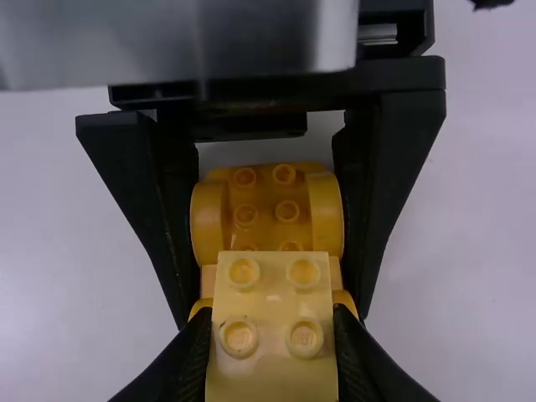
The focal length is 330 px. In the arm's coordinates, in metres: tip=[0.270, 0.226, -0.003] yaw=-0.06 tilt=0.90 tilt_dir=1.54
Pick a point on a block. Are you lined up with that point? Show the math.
Block: at (272, 322)
Spot straight below the gripper: (271, 325)
Error right in the picture: about 0.000 m
Error up in the picture: about -0.001 m
Picture right, in the arm's axes = (cos(yaw), sin(yaw)) = (cos(-0.06), sin(-0.06)) = (0.998, -0.060)
Picture up, in the arm's axes = (-sin(yaw), cos(yaw)) = (0.060, 0.998)
Move = error right * picture right + error up * picture up = 0.000 * (0.998, -0.060) + (-0.001) * (0.060, 0.998) = (0.000, -0.001) m
Target = tip + move = (0.270, 0.226) + (0.000, -0.001) = (0.270, 0.225) m
Distance to move = sqrt(0.000^2 + (-0.001)^2) = 0.001 m
Lined up (within 0.02 m)? 0.001 < 0.02, so yes
